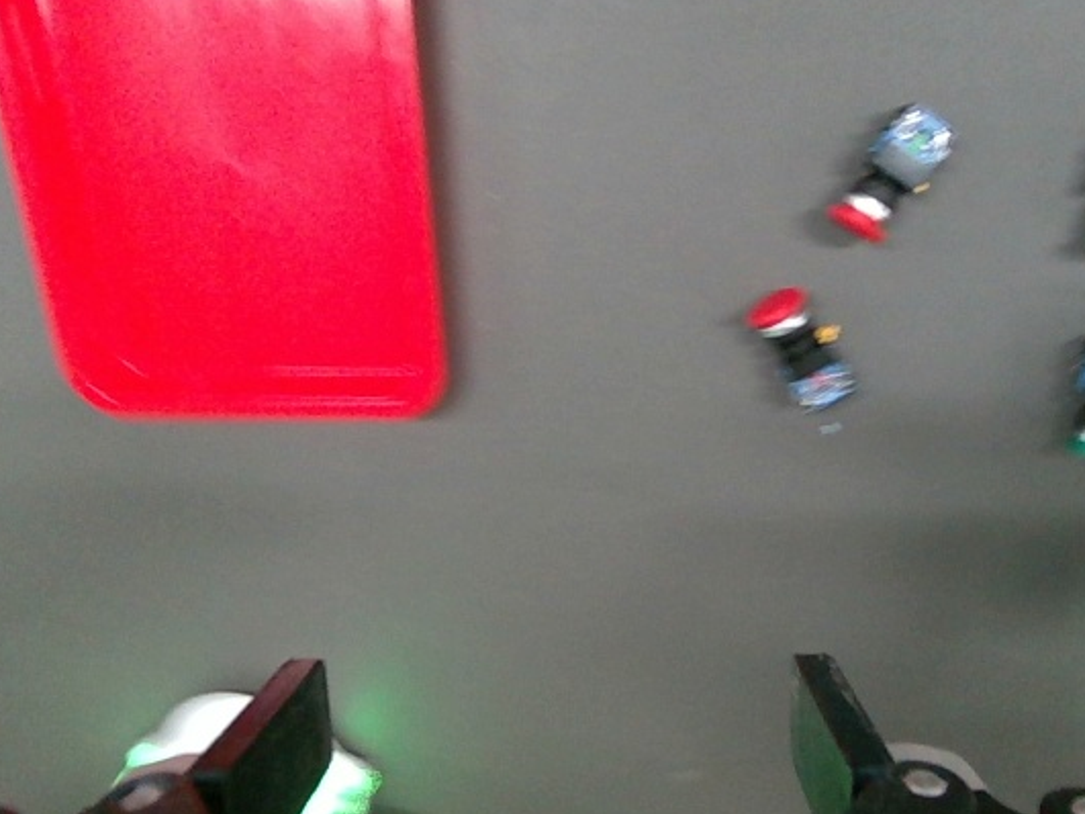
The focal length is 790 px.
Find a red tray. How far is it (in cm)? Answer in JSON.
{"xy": [205, 82], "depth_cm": 50.1}
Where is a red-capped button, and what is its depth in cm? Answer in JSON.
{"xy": [785, 303], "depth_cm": 50.3}
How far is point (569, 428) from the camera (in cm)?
56.1
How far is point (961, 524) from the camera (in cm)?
56.9
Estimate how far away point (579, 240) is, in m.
0.520
